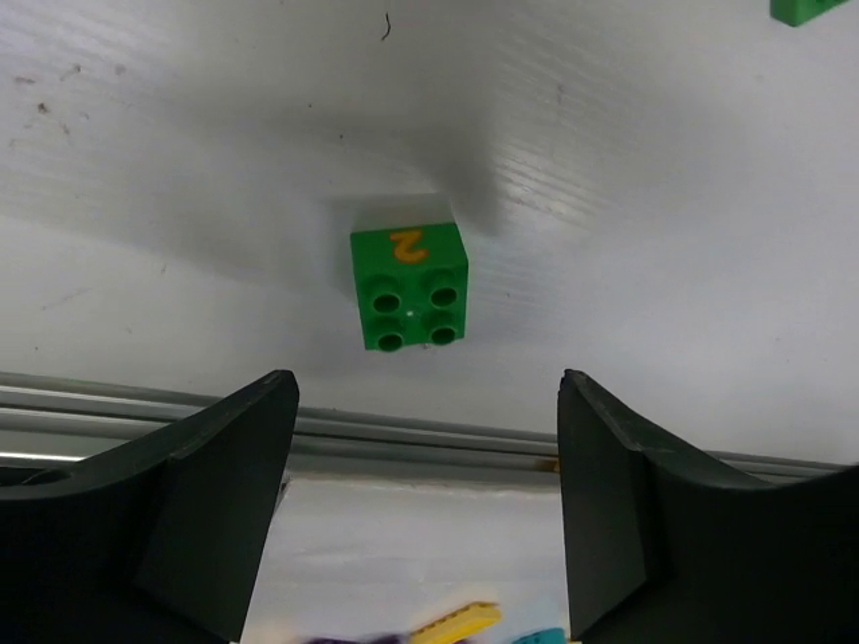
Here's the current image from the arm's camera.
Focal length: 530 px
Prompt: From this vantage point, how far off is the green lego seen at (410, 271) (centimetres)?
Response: The green lego seen at (410, 271) sits 14.4 cm from the camera.

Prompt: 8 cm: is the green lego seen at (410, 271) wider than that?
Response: no

